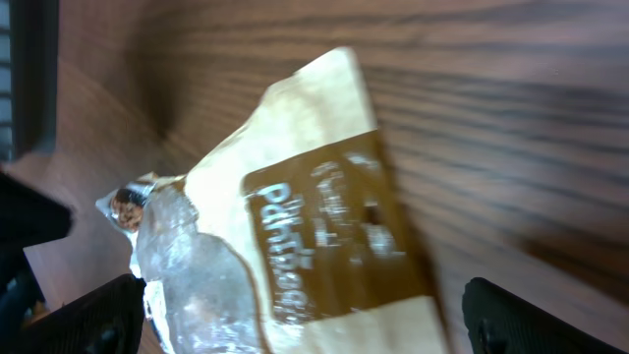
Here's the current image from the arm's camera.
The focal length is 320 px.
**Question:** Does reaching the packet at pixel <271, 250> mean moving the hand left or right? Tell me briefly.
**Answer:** The packet at pixel <271, 250>? left.

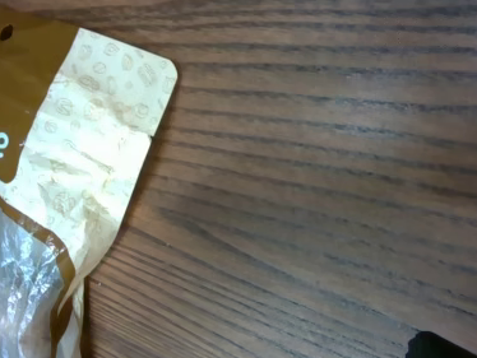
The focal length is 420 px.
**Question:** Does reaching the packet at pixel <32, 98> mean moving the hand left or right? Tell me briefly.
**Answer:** The packet? left.

